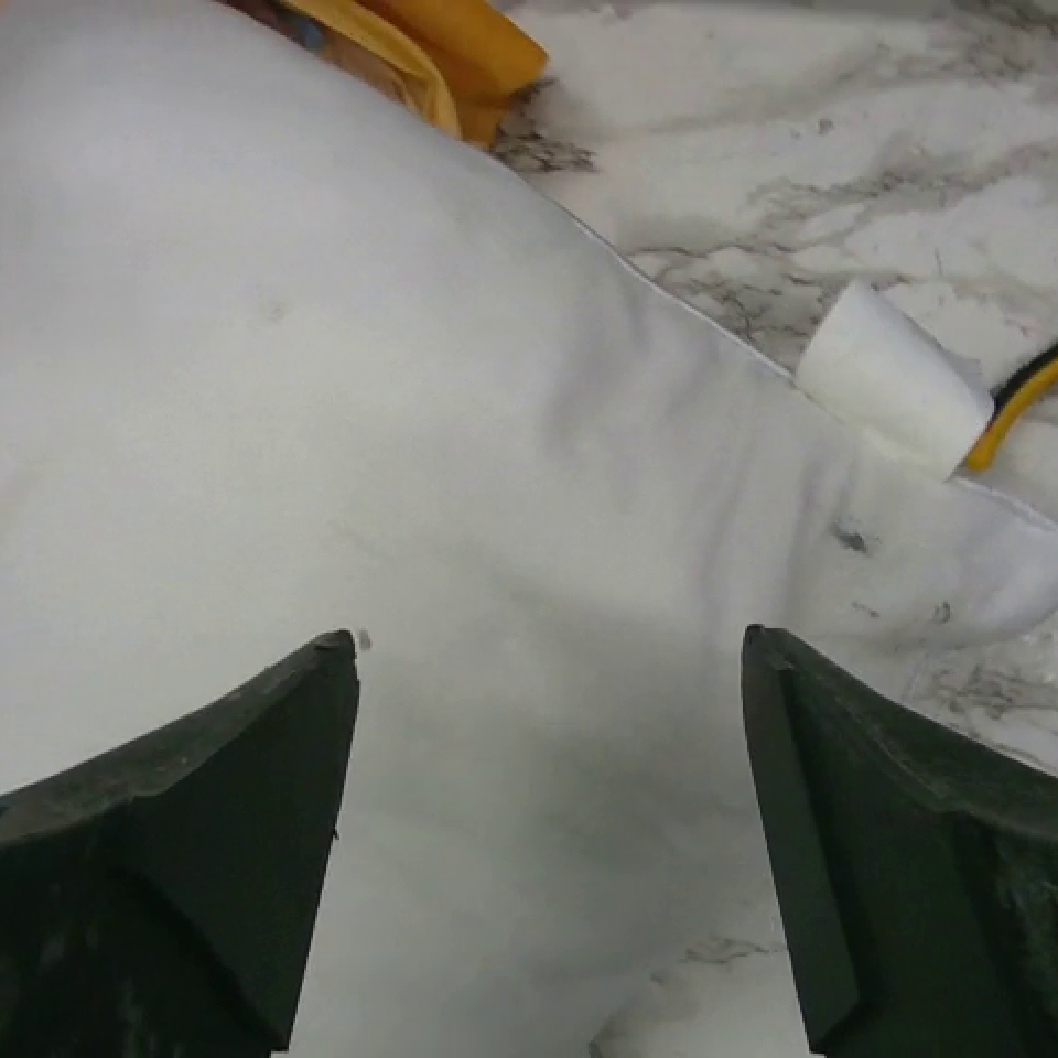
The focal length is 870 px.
Looking at this image, is the white pillow seen at [318, 397] placed to the right or the left of the small white roll?
Answer: left
Is the small white roll slimmer than 10 cm? (Y/N)
Answer: Y.
